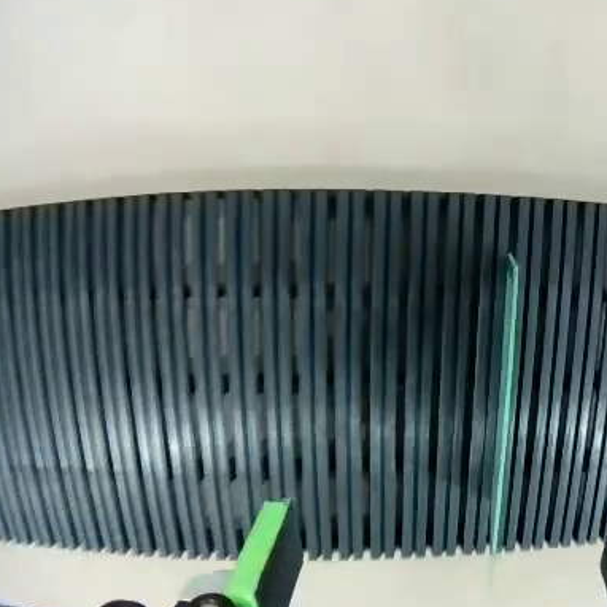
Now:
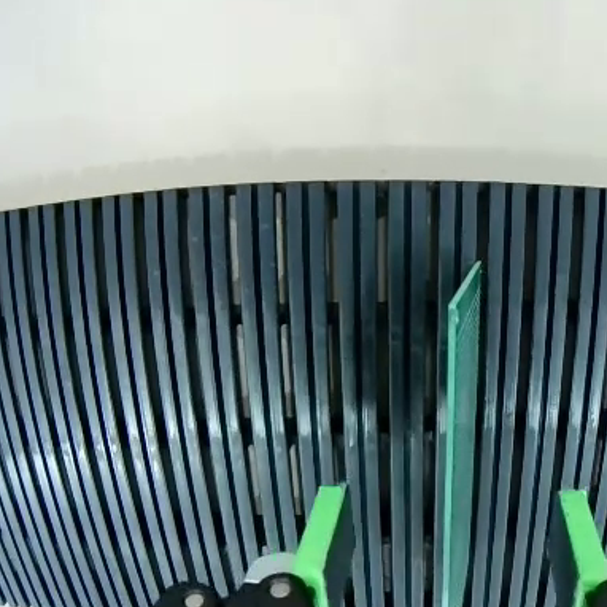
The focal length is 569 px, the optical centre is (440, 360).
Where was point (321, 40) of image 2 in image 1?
[386, 82]
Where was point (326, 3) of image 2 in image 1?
[390, 53]
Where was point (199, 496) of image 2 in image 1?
[277, 438]
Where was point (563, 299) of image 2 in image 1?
[566, 283]
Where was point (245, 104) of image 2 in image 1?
[325, 127]
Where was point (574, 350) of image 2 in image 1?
[574, 322]
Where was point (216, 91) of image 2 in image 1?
[302, 116]
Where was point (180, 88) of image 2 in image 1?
[272, 111]
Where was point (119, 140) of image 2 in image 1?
[218, 149]
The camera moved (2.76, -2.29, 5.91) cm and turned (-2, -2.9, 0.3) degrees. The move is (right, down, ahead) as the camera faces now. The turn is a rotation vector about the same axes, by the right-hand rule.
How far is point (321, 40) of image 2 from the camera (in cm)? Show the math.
Match in image 1: (386, 82)
Lens distortion: too large to triangulate
Depth: about 17.2 cm
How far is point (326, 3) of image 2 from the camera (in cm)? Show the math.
Match in image 1: (390, 53)
Lens distortion: too large to triangulate
Depth: about 16.8 cm
